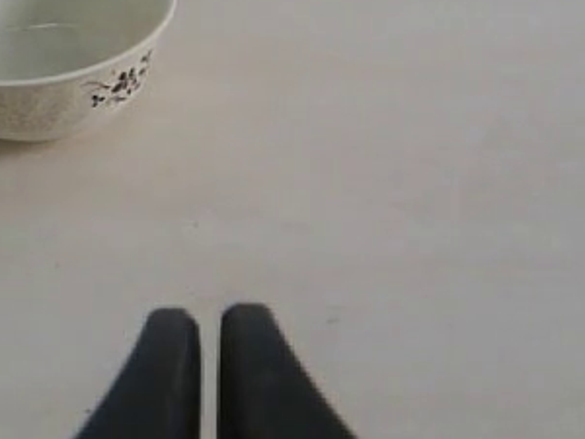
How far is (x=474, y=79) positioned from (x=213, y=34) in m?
0.13

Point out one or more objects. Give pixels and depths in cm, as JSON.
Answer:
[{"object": "white bowl", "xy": [36, 34], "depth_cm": 45.8}]

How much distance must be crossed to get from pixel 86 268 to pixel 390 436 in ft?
0.42

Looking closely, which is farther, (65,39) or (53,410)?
(65,39)

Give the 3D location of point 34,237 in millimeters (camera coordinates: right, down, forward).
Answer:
(-101, 7, 373)

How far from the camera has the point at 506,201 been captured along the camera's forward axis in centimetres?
39.9

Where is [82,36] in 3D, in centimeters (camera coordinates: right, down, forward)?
(-10.2, -8.9, 45.7)

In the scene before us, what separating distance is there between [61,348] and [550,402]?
16.3 cm

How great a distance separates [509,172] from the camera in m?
0.41

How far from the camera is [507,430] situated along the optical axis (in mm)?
319

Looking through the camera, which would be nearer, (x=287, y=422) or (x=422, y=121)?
(x=287, y=422)

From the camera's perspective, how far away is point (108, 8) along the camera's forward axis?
447 mm

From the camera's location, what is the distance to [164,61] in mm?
468

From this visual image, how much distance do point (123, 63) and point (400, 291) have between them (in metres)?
0.14

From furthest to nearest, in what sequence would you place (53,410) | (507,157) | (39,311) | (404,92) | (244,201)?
1. (404,92)
2. (507,157)
3. (244,201)
4. (39,311)
5. (53,410)

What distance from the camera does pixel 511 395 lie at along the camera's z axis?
0.33 metres

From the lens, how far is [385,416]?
31.9cm

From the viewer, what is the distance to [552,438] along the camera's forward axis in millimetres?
317
